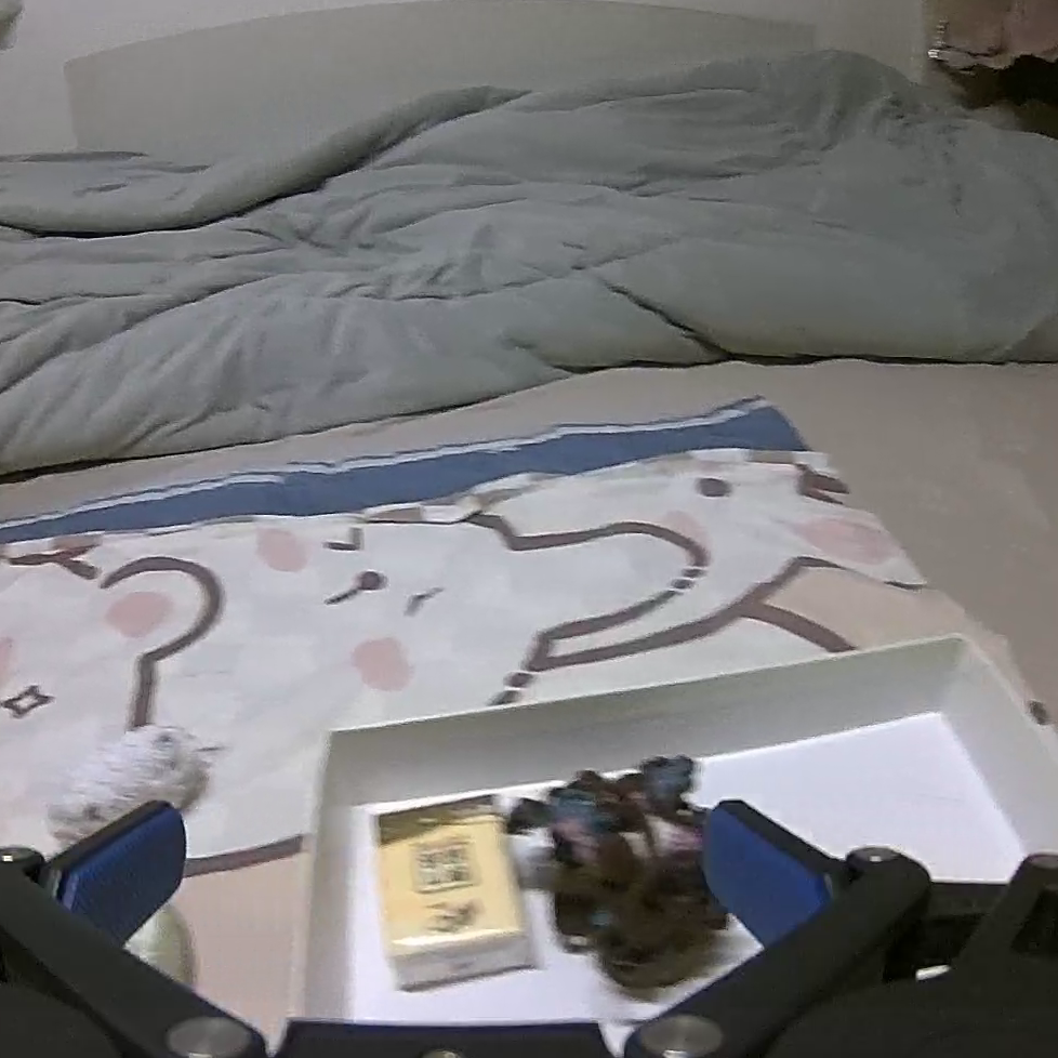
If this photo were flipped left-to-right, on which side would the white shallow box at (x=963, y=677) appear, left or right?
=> Left.
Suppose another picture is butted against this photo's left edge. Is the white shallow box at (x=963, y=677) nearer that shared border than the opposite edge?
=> No.
